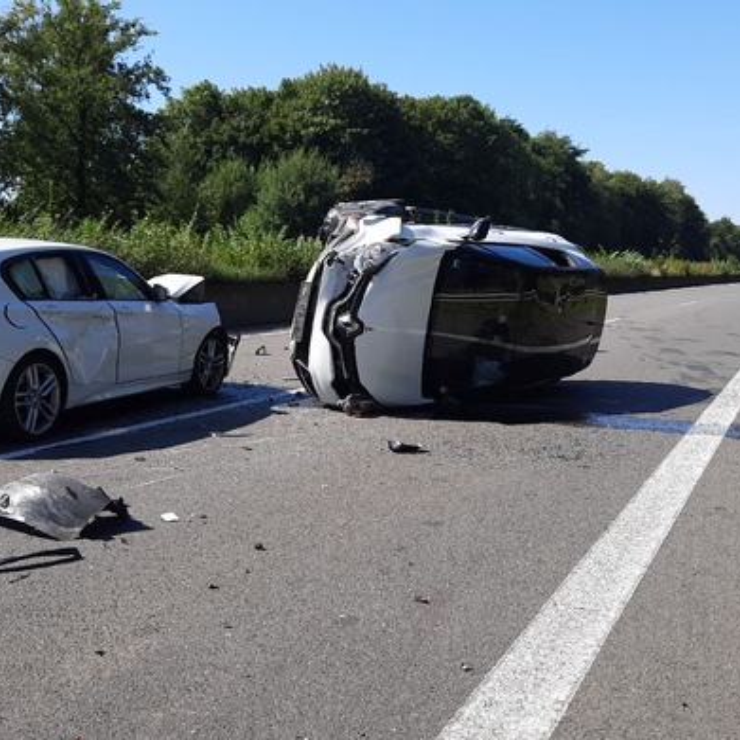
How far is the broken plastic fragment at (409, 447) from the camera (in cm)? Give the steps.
Edge pixels: (387, 449), (426, 449)
Real size ≈ 29.9 cm
Size in the image = 426 - 387 = 39 px
Focal length ≈ 1030 px
Depth = focal length * real size / size in the image = 1030 * 29.9 / 39 = 789.7 cm
